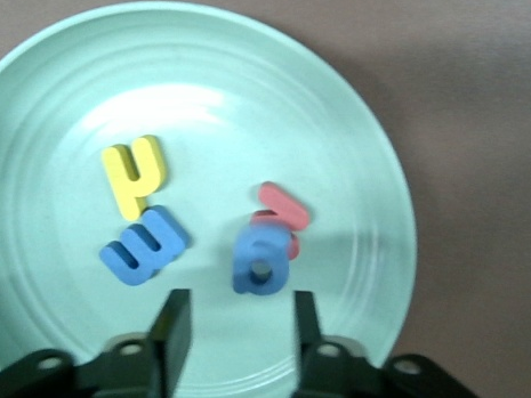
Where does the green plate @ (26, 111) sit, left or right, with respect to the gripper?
left

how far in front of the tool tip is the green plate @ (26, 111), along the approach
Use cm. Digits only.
3.0

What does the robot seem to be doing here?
Picking up or placing toy letters

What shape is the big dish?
Round

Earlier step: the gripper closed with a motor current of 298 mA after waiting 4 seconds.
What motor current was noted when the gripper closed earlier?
298 mA

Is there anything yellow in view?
Yes, there is a yellow letter-like piece.

